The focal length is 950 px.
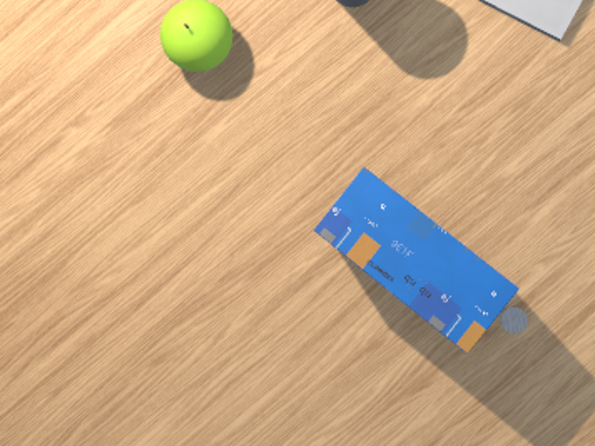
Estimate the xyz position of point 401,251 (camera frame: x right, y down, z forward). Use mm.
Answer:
(89, 24, 811)

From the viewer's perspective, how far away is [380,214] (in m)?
0.81

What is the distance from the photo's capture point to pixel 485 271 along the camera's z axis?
0.80 m

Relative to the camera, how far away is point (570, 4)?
35.29 inches

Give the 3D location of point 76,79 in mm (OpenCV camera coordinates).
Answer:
(-224, -146, 971)

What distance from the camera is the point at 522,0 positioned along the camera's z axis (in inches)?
35.57

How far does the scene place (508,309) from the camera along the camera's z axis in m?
0.89

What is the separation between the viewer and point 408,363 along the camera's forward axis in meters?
0.91

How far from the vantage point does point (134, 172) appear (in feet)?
3.14

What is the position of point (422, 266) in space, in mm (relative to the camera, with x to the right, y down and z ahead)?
(106, 37, 807)

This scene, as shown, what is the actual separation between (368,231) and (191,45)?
24.8cm

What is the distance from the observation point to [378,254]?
2.669 feet

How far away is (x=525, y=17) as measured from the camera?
894 millimetres
